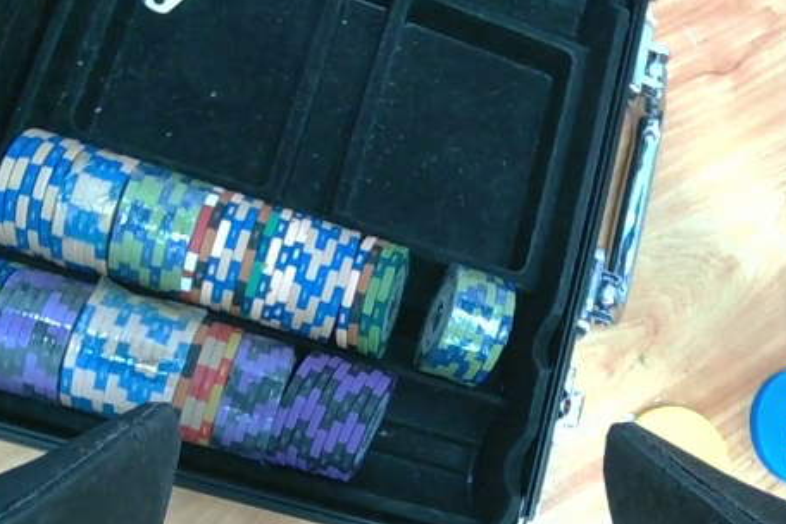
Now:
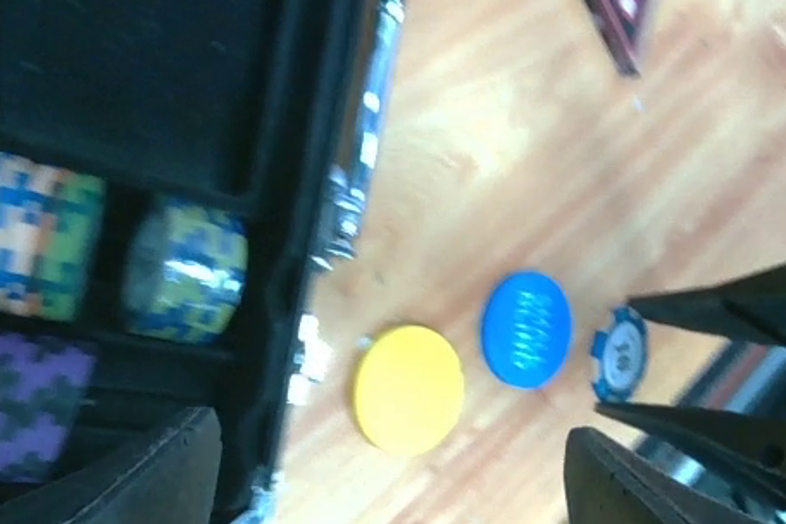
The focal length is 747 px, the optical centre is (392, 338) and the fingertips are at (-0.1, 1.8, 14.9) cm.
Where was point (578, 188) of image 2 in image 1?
out of view
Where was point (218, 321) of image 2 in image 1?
[491, 360]
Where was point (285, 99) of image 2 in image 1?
[555, 197]
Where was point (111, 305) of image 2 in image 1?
[411, 353]
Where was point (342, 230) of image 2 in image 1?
[602, 299]
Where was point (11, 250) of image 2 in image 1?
[342, 288]
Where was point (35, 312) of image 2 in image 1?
[354, 343]
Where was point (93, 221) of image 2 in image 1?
[400, 274]
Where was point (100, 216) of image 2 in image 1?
[406, 273]
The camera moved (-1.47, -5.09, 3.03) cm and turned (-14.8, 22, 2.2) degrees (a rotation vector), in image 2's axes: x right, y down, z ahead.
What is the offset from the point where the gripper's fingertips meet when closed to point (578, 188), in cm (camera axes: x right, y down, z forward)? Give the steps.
Match in image 1: out of view, so can't triangulate
Estimated depth ≈ 34.2 cm
Right of the camera = (x − centre x) × depth ÷ focal length = (578 − 392) × 34.2 ÷ 747 = 8.5 cm
Down from the camera = (y − centre y) × depth ÷ focal length = (188 − 338) × 34.2 ÷ 747 = -6.9 cm
Offset = (right, down, depth) − fingertips = (8.5, -6.9, 34.2) − (-0.1, 1.8, 14.9) = (8.6, -8.7, 19.3) cm
Between the fingers? no
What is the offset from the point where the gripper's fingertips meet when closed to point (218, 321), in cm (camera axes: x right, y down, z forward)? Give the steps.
Match in image 1: (491, 360)
Lens distortion: small
With the camera's turn undone = (491, 360) rotated by (14.8, -22, -2.2) degrees = (193, 161)
Shift in y = 161 − 321 = -160 px
Pixels from centre = 161 − 338 = -177 px
Depth = (focal length × move down − pixels from centre × move ahead) ÷ shift = (747 × (-5.09) − (-177) × 3.03) ÷ (-160) = (-3802.23 − (-536.31)) ÷ (-160) = -3265.92 ÷ (-160) = 20.4 cm
Right of the camera = (x − centre x) × depth ÷ focal length = (218 − 392) × 20.4 ÷ 747 = -4.8 cm
Down from the camera = (y − centre y) × depth ÷ focal length = (321 − 338) × 20.4 ÷ 747 = -0.5 cm
Offset = (right, down, depth) − fingertips = (-4.8, -0.5, 20.4) − (-0.1, 1.8, 14.9) = (-4.7, -2.3, 5.5) cm
Between the fingers? no
